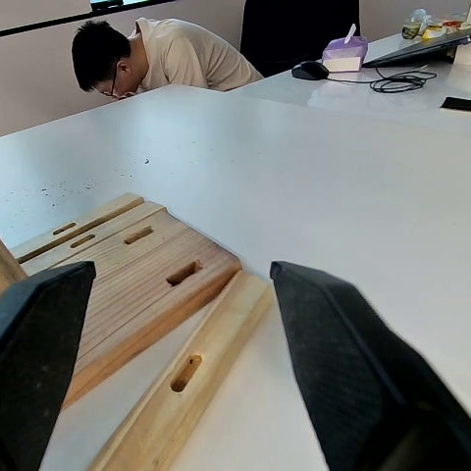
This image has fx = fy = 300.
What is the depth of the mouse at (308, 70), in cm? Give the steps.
True size ≈ 9.1 cm
Edge pixels: (291, 70), (328, 70)
Size in the image = 328 - 291 = 37 px
Depth = focal length * true size / size in the image = 300 * 9.1 / 37 = 73.8 cm
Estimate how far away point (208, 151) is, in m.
0.514
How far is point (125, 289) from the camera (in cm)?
26.3
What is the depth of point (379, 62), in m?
0.753
